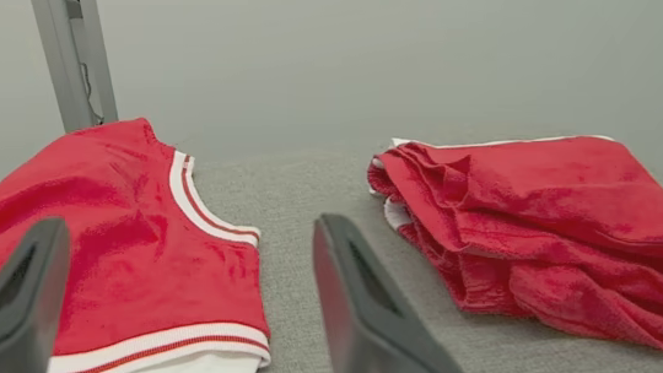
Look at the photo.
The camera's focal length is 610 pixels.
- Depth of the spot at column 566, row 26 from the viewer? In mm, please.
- around 773 millimeters
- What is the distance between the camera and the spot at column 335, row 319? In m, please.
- around 0.096 meters
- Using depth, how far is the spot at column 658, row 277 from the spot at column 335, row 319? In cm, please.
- around 21.2 centimeters
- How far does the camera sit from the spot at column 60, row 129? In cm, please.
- around 66.6 centimeters
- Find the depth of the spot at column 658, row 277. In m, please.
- around 0.270 meters
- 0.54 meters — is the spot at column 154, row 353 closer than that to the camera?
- yes
